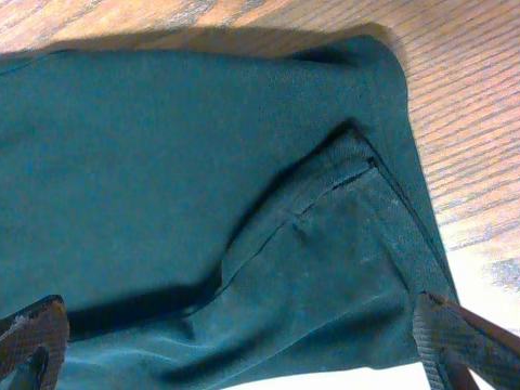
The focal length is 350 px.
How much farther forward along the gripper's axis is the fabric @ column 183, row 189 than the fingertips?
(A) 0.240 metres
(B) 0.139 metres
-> (B)
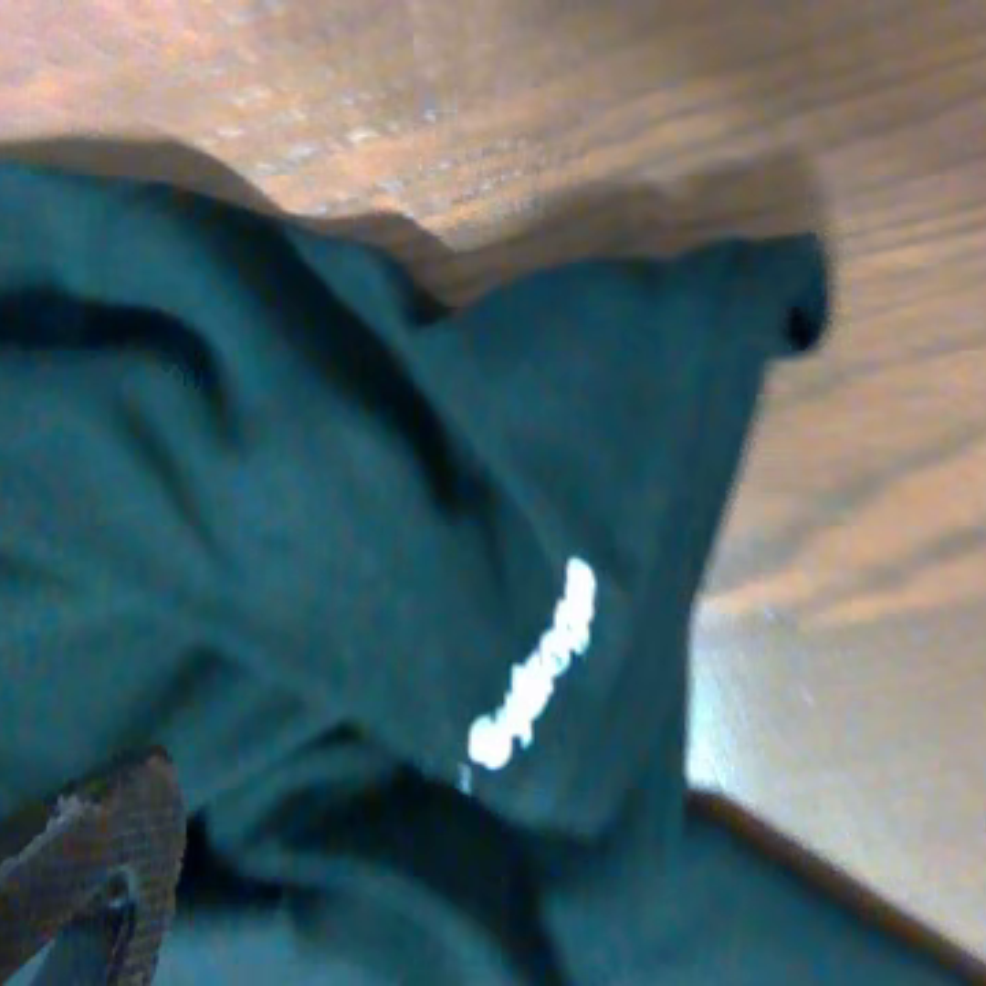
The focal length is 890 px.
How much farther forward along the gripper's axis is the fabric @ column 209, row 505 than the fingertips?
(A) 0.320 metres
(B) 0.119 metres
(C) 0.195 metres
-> (B)
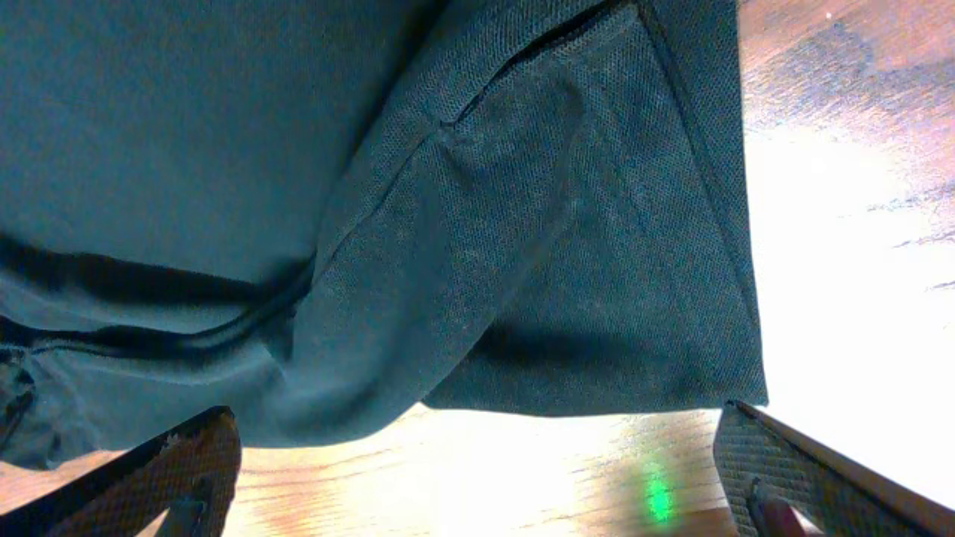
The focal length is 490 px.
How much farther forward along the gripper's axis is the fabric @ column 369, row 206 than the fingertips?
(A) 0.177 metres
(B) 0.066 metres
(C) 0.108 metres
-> (B)
